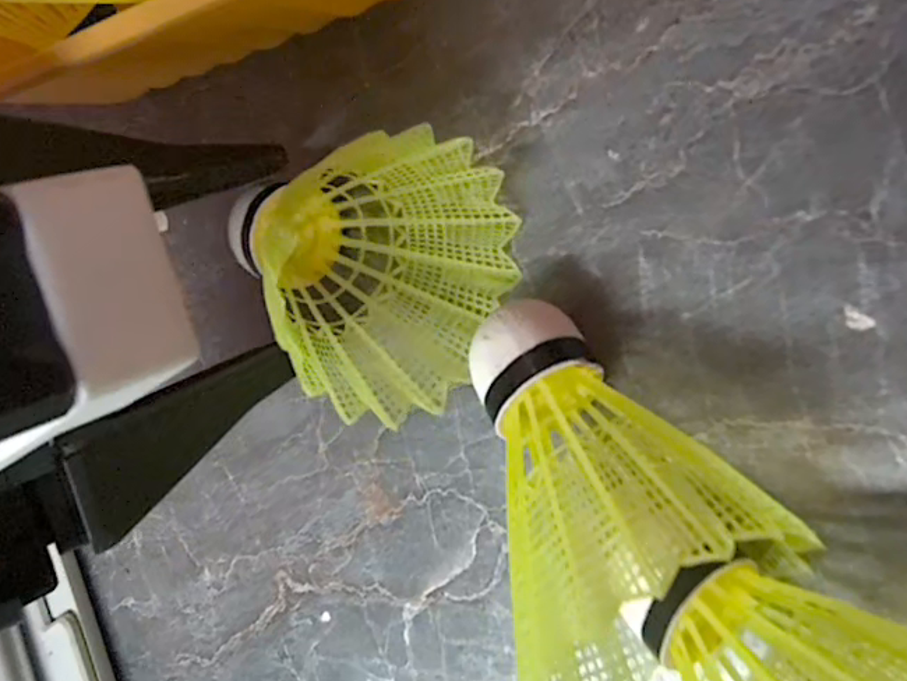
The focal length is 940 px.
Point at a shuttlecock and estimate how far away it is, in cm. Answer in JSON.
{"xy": [378, 242], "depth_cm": 23.1}
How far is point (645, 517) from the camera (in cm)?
17.6
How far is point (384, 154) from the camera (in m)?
0.231
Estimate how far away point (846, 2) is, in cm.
18.7
